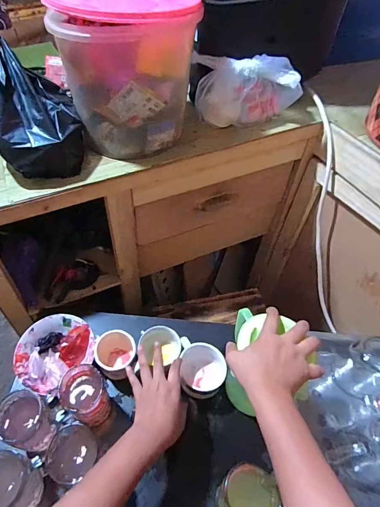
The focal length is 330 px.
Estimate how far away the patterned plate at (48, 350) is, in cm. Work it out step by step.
Edge pixels: (53, 314), (53, 396)
Actual size ≈ 16.4 cm
Size in pixels = 396 - 314 = 82 px
Distance = focal length · actual size / size in pixels = 330 · 16.4 / 82 = 66.0 cm
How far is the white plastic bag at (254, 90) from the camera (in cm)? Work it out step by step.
Edge pixels: (196, 89), (302, 93)
Actual size ≈ 21.9 cm
Size in pixels = √((302 - 196)² + (93 - 89)²) = 106 px
Distance = focal length · actual size / size in pixels = 330 · 21.9 / 106 = 68.2 cm
